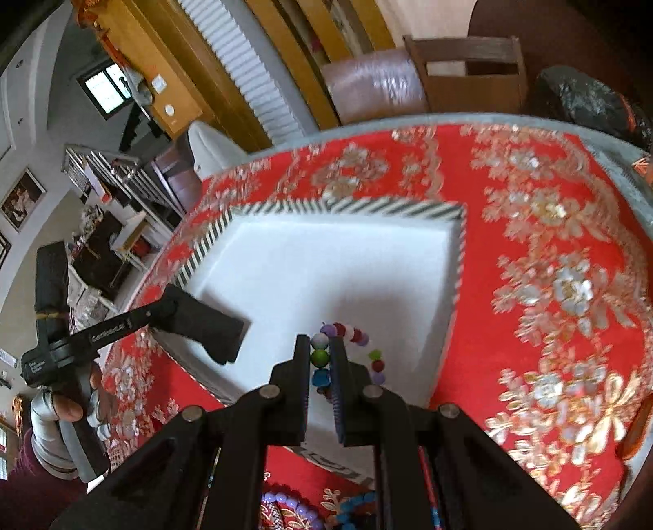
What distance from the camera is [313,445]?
15.7 cm

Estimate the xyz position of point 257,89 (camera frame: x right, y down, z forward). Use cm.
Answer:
(-25.3, -83.5, 84.3)

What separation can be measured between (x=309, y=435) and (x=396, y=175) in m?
0.317

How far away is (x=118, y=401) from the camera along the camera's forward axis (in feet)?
0.930

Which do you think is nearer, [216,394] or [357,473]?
[357,473]

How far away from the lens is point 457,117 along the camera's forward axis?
343mm

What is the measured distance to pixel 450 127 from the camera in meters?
0.322

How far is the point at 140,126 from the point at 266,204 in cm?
435.9

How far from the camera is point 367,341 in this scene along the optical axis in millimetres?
193

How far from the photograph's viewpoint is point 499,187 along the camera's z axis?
0.728ft

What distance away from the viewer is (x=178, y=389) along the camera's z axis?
248 millimetres

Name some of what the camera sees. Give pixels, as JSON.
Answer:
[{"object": "tablecloth", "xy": [551, 285]}, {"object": "bead bracelet", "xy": [351, 355]}]

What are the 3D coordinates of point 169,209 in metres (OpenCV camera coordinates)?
(-1.418, -0.679, 2.069)

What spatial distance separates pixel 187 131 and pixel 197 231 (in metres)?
0.679

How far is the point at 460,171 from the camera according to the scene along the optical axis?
0.863 feet

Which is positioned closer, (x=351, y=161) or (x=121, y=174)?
(x=351, y=161)

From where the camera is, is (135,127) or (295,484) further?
(135,127)

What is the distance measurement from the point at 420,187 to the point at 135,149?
3.847 metres
